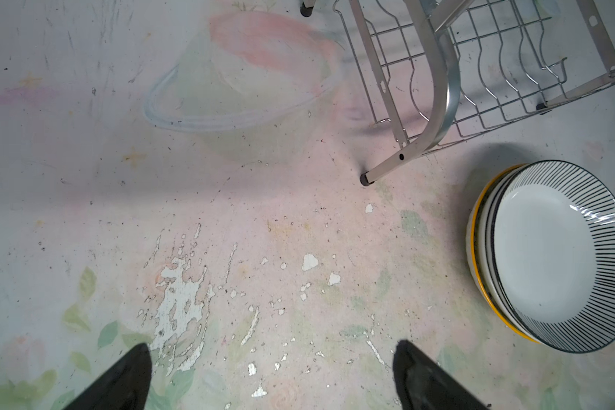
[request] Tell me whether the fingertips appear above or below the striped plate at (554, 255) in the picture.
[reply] Below
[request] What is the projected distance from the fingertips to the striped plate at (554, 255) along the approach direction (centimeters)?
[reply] 20 centimetres
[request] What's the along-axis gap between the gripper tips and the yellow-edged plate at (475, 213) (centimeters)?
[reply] 20 centimetres
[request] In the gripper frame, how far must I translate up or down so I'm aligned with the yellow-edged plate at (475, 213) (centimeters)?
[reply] Down: 5 centimetres
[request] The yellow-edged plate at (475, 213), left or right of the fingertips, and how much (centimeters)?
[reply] Right: 24 centimetres
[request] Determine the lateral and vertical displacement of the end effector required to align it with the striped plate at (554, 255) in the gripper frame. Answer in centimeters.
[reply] Right: 37 centimetres, down: 12 centimetres
